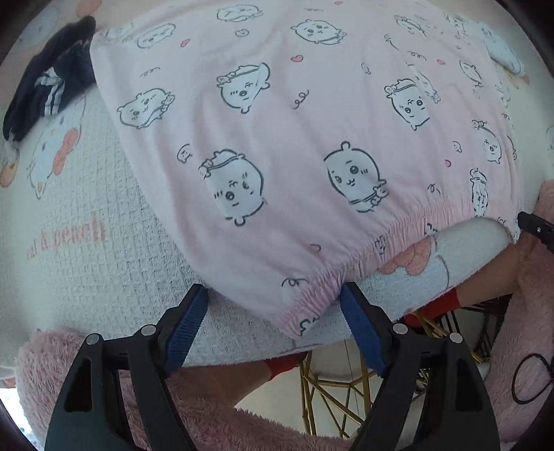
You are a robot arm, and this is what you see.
Q1. camera to the pink garment seen at (294, 139) distance pls
A1. Its depth is about 14.0 centimeters.

Q2. Where along the depth axis is the surface at (376, 329), counting from the camera?
A2. 7.4 centimeters from the camera.

Q3. Find the distance between the surface at (173, 62) and the camera.
A3. Approximately 15.4 centimeters.

Q4. Looking at this photo, what's the depth of the surface at (239, 157)?
A4. Approximately 14.4 centimeters.

Q5. Estimate the distance from the camera to the surface at (130, 312).
A5. I'd estimate 15.5 centimeters.

